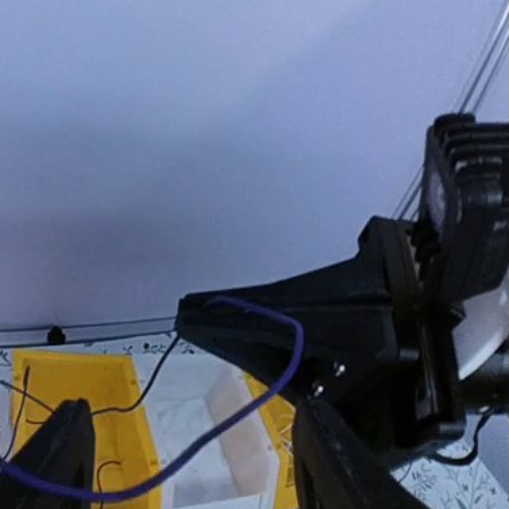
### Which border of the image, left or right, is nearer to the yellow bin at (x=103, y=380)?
Left

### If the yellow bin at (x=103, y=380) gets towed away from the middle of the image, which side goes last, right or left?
Right

